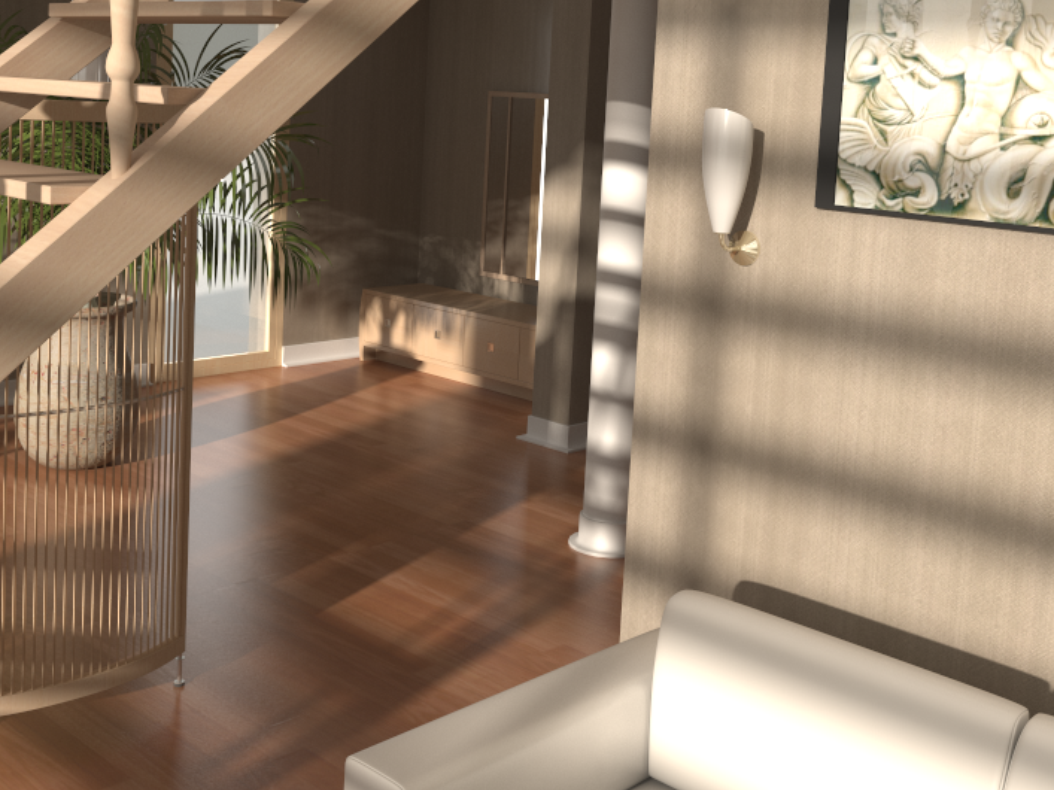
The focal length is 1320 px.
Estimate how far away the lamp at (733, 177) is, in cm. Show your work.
Edges: (728, 109), (735, 262)
Real span ≈ 34.1 cm
Span in pixels = sqrt((735 - 728)^2 + (262 - 109)^2) = 153 px
Depth = focal length * real span / span in pixels = 1320 * 34.1 / 153 = 294.2 cm
